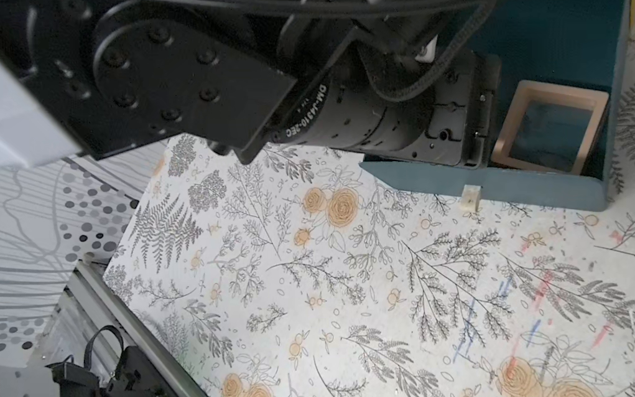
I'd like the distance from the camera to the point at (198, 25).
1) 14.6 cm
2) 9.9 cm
1) 14.6 cm
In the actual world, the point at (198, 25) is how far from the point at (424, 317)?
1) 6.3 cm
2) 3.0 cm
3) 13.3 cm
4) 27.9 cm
4) 27.9 cm
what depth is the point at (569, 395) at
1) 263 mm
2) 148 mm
1) 263 mm
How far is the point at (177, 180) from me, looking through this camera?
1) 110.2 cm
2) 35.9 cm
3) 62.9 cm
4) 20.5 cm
3) 62.9 cm
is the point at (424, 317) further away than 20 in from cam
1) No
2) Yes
1) No
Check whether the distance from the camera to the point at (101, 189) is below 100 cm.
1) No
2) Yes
2) Yes
